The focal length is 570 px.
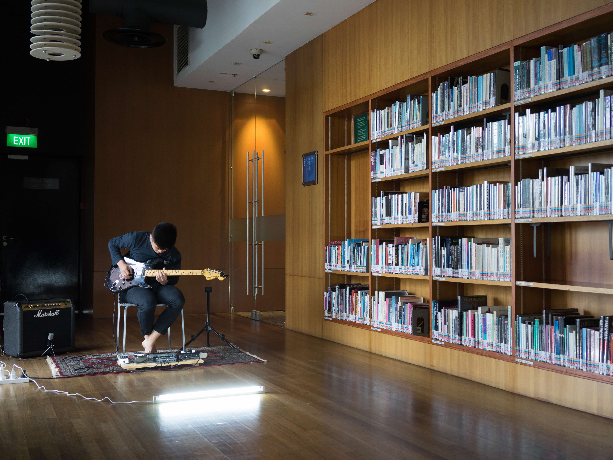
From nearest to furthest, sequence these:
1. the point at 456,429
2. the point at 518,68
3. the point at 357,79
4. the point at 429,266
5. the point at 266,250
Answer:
the point at 456,429
the point at 518,68
the point at 429,266
the point at 357,79
the point at 266,250

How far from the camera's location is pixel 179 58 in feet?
27.8

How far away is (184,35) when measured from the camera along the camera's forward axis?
27.3ft

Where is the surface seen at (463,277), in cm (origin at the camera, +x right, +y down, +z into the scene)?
(121, 36, 437)

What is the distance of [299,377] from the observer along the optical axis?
172 inches

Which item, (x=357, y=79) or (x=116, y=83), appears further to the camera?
(x=116, y=83)

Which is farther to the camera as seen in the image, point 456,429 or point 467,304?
point 467,304

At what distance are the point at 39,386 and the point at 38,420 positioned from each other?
89 cm

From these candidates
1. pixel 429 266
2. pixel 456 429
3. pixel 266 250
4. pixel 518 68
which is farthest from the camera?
pixel 266 250

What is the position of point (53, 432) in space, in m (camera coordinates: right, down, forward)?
(-1.35, 1.08, 3.07)

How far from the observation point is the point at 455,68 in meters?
4.48

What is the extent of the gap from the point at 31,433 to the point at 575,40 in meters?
4.10

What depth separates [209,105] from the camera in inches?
355

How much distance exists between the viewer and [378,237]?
5.76m

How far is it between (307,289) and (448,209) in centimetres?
247

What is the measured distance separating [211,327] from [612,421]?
354 cm

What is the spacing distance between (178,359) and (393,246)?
6.91ft

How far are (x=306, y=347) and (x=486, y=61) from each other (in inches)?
124

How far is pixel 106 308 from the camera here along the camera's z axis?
8.28 meters

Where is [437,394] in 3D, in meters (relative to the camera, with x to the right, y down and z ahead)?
(0.89, 1.11, 3.86)

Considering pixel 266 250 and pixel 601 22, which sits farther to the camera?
pixel 266 250

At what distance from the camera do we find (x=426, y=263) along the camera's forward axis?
4798 millimetres

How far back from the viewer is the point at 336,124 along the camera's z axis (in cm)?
629
